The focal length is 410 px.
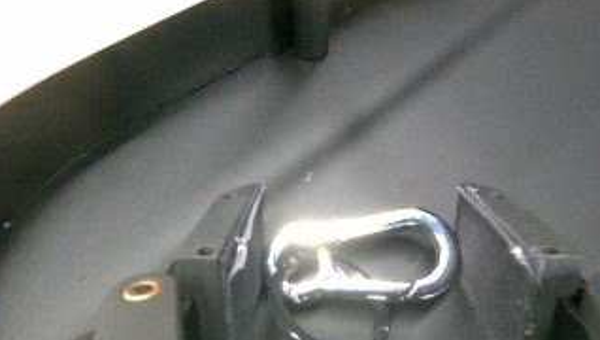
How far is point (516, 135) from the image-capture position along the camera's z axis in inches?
5.22

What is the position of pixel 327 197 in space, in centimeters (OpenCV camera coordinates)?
(0.8, 0.8, 12.1)

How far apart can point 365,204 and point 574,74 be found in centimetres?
9.8

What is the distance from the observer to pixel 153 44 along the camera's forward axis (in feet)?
0.40

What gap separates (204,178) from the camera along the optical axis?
124mm

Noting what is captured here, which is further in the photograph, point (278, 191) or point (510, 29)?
point (510, 29)

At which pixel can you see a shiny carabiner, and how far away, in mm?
(365, 254), 96 mm

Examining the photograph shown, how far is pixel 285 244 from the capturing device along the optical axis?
0.09 m

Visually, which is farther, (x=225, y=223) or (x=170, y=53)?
(x=170, y=53)

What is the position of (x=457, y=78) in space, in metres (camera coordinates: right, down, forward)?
(0.057, -0.033, 0.145)

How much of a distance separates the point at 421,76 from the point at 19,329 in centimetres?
14.1

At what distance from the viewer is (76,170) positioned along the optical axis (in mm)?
125

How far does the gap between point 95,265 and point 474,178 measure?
0.11 meters

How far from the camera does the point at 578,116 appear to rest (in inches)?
5.39

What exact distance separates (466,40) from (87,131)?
0.444 feet

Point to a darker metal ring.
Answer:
(336, 339)

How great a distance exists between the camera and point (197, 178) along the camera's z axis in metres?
0.12

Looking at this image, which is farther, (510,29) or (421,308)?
(510,29)

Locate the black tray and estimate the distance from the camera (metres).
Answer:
(533, 84), 0.144 metres

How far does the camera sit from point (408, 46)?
0.502 feet
